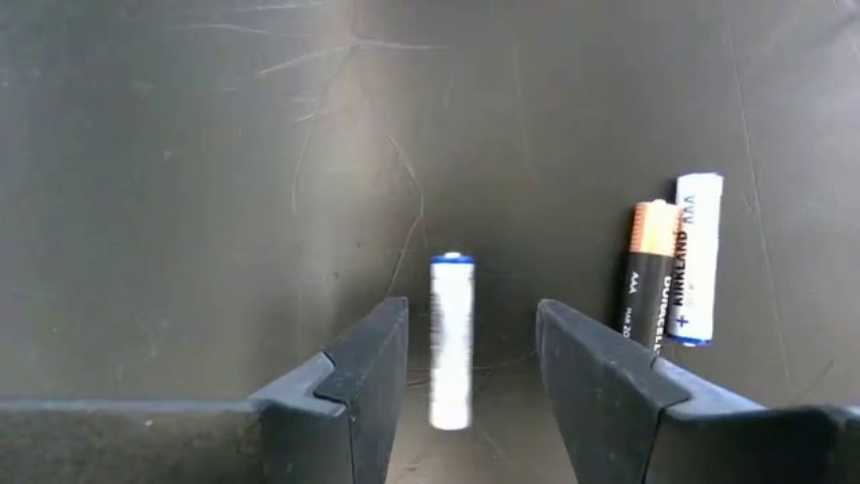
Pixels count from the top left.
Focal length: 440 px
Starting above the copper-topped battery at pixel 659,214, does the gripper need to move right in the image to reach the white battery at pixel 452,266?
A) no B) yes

A

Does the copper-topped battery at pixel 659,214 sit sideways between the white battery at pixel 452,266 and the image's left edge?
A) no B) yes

A

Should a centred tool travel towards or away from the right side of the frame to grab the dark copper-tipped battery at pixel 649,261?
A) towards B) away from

A

